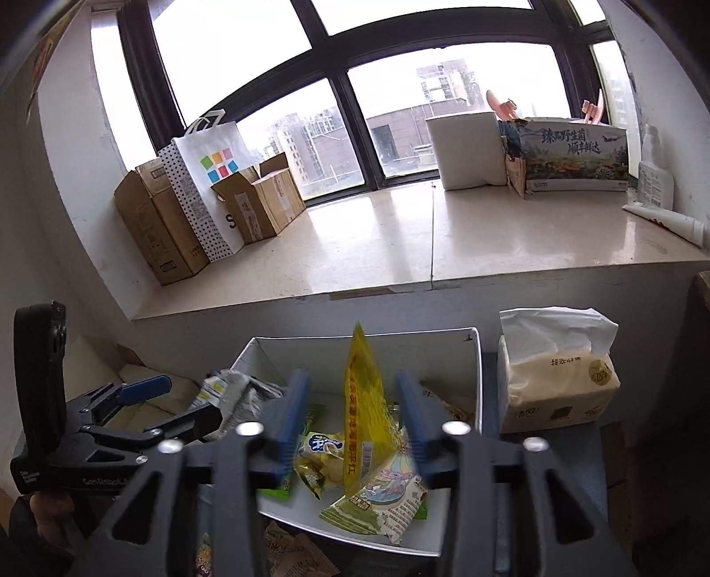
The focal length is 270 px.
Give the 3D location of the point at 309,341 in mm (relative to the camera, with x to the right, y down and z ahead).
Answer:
(-49, 41, 328)

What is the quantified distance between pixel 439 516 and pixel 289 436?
241 millimetres

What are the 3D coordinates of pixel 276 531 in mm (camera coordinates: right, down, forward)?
(-83, 253, 224)

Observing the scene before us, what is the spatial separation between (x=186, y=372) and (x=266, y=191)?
23.87 inches

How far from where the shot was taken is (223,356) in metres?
0.580

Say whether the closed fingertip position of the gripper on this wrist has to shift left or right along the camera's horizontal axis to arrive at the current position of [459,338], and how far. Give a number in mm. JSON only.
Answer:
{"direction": "right", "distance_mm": 109}

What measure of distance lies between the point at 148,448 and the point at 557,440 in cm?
36.9

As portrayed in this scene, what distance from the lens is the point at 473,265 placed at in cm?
31.6

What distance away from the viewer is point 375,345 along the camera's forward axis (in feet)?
0.980

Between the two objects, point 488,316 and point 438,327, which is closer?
point 488,316

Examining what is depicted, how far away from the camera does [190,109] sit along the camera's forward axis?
0.749 meters

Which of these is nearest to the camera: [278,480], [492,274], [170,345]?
[278,480]

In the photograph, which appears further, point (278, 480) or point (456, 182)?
point (456, 182)

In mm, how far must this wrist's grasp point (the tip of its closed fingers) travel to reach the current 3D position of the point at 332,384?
246

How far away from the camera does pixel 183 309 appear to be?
0.544 meters

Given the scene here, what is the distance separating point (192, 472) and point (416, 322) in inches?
12.97

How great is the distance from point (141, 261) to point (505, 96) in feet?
4.030

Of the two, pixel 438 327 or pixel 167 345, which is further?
pixel 167 345

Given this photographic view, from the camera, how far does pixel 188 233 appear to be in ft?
2.273

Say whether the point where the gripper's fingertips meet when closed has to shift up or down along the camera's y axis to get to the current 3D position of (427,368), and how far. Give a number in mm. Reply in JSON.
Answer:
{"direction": "down", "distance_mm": 32}

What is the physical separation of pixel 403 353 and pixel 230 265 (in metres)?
0.547

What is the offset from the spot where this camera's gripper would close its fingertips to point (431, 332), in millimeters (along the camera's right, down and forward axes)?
(81, -11, 136)

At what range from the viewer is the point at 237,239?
0.743 metres

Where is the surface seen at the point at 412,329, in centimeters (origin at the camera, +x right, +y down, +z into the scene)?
(8.6, 3.1, 37.1)

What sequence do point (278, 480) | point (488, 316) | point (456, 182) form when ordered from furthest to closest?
point (456, 182)
point (488, 316)
point (278, 480)

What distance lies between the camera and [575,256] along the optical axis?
25.6 cm

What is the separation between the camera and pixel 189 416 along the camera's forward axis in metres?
0.134
